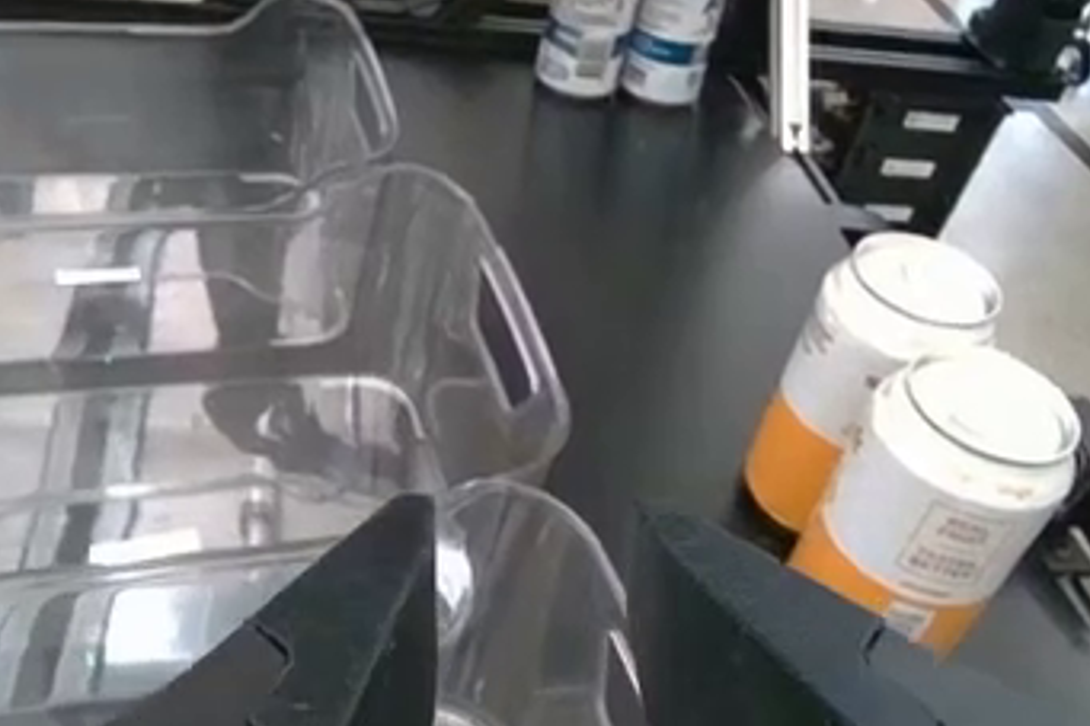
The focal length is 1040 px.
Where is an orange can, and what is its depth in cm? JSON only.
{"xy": [906, 299], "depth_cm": 36.5}
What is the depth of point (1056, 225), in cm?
240.0
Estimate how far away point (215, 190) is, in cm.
57.7
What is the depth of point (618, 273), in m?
0.564
